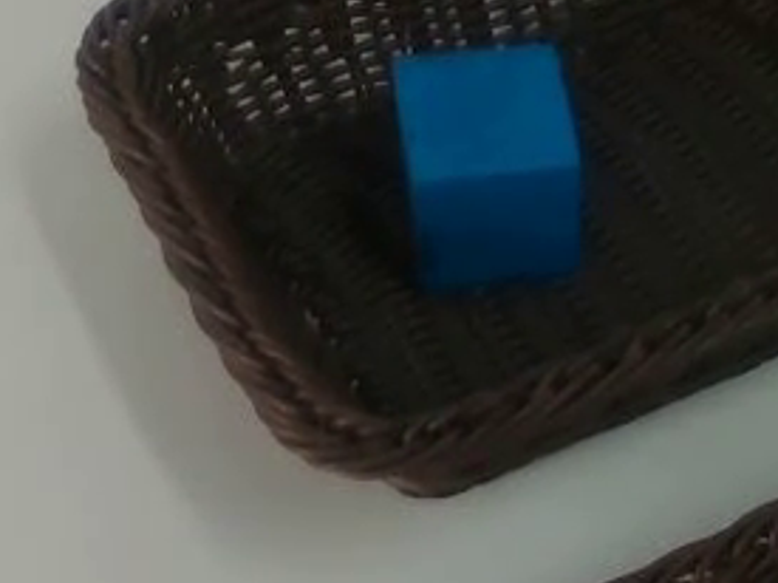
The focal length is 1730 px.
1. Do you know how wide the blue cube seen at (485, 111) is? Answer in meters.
0.049 m
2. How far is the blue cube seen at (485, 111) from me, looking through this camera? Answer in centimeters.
50.6 cm
